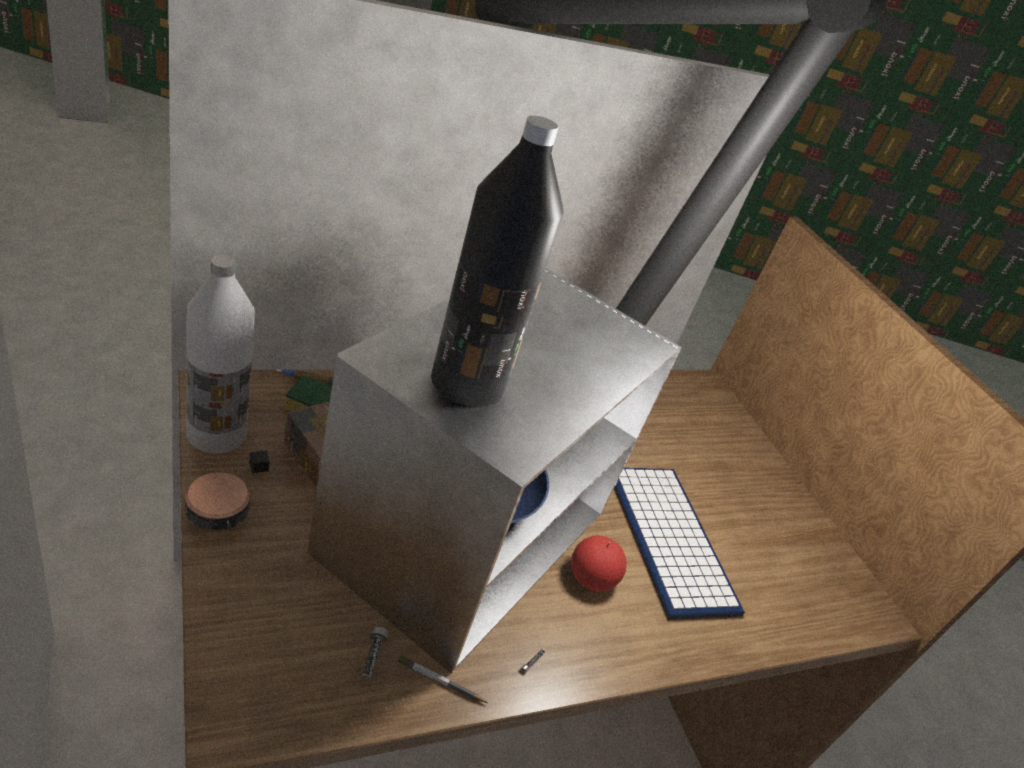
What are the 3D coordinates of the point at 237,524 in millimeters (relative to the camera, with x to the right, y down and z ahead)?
(-380, 194, 1088)

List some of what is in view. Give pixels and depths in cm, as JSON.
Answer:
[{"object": "can", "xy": [217, 501], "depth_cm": 107.4}, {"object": "block", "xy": [259, 461], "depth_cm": 116.7}]

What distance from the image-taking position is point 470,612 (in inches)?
36.51

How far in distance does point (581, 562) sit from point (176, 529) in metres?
1.09

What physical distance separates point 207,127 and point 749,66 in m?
2.74

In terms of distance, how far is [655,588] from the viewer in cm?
119.5

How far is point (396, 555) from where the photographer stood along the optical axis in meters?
0.97

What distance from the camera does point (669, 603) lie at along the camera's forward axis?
1.17m

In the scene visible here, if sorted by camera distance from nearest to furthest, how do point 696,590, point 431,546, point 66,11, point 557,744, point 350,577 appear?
point 431,546 < point 350,577 < point 696,590 < point 557,744 < point 66,11

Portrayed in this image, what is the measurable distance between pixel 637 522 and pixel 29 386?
70.08 inches

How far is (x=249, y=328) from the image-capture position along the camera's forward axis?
42.57 inches

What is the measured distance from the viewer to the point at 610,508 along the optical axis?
4.301 ft

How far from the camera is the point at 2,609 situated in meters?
1.15

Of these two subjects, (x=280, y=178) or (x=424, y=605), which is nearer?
(x=424, y=605)

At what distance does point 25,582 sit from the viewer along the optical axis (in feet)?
4.37

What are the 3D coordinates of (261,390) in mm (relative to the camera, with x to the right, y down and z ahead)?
(-420, 11, 1316)

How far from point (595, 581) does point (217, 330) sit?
62.7 centimetres

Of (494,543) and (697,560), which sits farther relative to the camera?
(697,560)
